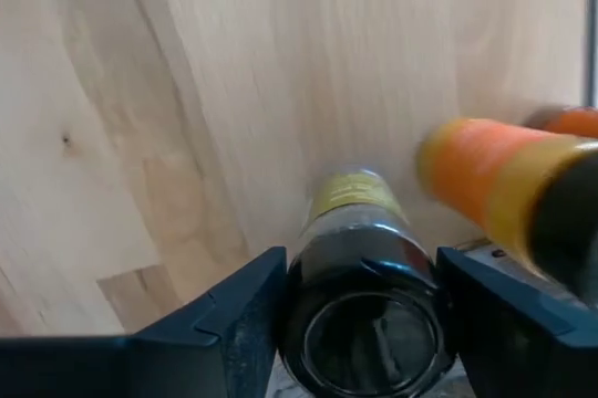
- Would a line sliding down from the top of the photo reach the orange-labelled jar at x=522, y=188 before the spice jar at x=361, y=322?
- yes
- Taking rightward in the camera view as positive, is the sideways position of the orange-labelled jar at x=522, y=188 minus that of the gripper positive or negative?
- positive
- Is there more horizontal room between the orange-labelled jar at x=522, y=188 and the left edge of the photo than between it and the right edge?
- yes
